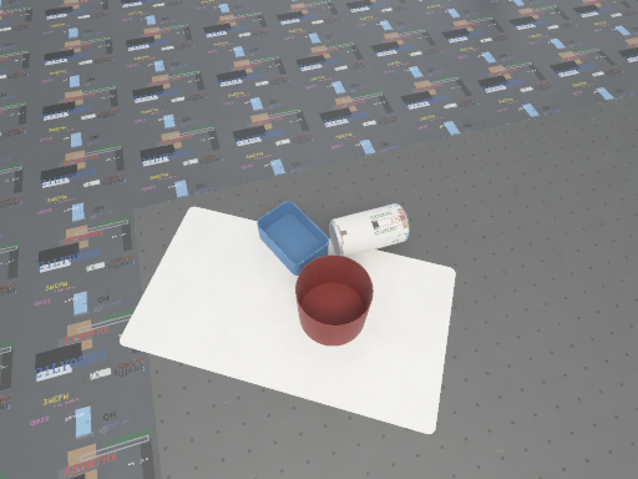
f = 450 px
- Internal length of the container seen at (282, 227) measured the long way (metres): 0.109 meters
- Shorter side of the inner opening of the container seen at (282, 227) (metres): 0.072 meters
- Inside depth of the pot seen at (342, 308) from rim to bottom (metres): 0.084 meters
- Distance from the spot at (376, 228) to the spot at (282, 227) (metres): 0.173 meters
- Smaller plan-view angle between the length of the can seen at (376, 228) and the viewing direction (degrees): 72 degrees
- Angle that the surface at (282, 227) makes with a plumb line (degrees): 89 degrees
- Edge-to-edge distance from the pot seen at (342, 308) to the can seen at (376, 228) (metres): 0.035 meters
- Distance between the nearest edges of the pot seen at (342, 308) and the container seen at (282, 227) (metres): 0.031 meters
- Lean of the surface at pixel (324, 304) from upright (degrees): 90 degrees
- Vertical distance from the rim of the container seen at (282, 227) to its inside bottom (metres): 0.037 meters
